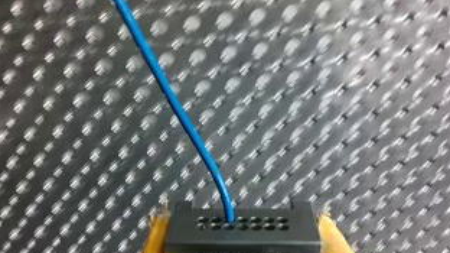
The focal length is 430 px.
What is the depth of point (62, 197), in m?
0.32
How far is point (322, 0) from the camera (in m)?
0.26
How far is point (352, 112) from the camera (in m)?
0.29
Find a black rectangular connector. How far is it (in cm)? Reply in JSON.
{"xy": [268, 243], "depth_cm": 11.3}
